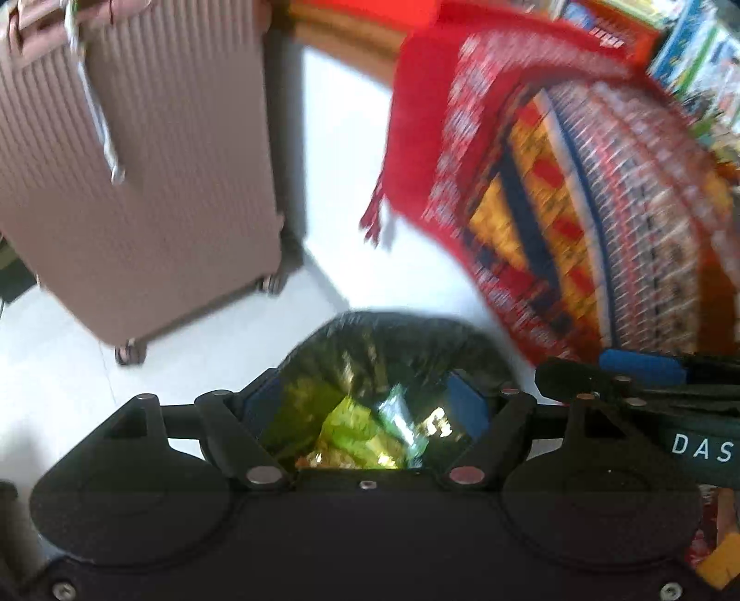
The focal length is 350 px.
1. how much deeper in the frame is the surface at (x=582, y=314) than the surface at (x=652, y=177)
By about 7.8 cm.
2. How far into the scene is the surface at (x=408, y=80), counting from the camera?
It's roughly 26.3 cm from the lens.
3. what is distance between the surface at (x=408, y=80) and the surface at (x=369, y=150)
I get 18.9 cm.
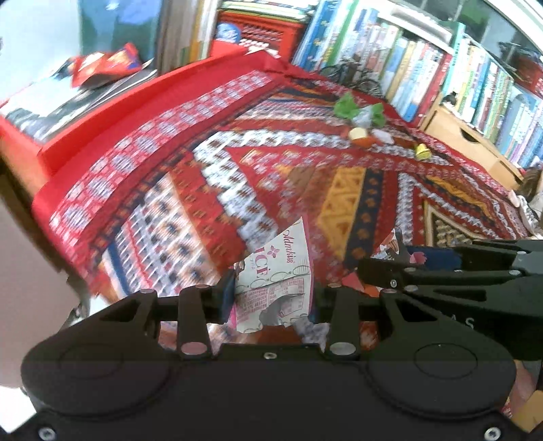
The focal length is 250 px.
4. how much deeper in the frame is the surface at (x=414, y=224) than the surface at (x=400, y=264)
By about 15.9 cm.
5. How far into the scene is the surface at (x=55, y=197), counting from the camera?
It's roughly 17.8 cm from the lens.
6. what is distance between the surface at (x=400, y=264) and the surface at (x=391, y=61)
I get 58.4 cm.
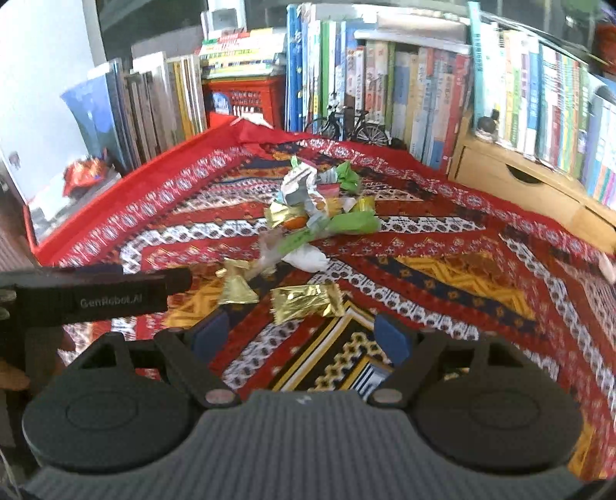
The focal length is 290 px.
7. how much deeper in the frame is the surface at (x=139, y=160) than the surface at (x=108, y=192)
By about 9.7 cm.
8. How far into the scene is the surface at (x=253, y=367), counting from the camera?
It's roughly 24.8 cm from the lens.
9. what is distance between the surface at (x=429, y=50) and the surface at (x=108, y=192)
I get 59.8 cm.
